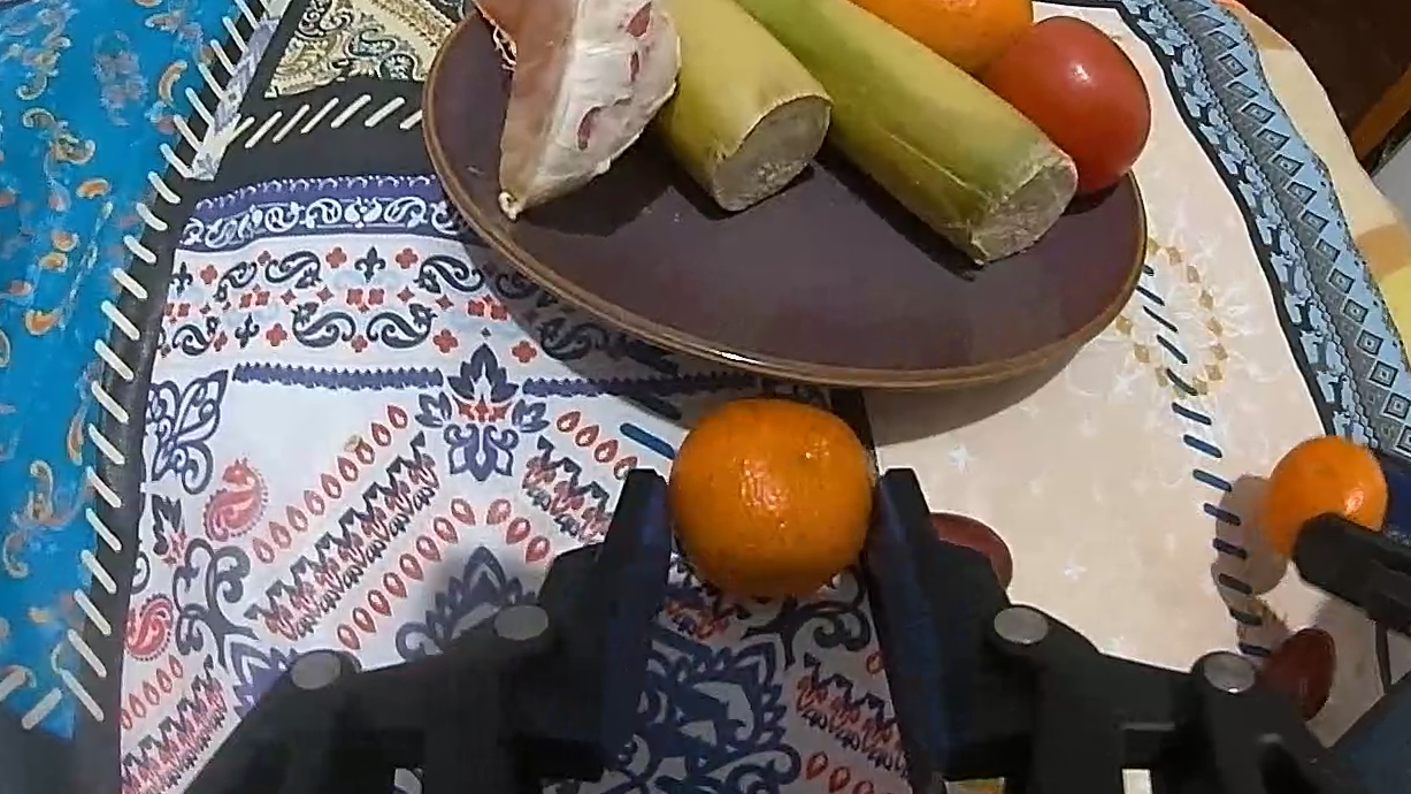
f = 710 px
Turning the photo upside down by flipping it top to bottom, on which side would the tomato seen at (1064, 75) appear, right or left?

right

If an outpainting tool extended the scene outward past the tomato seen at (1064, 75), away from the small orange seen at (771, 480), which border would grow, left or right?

right

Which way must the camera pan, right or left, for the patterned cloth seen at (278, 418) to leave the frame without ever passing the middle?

right

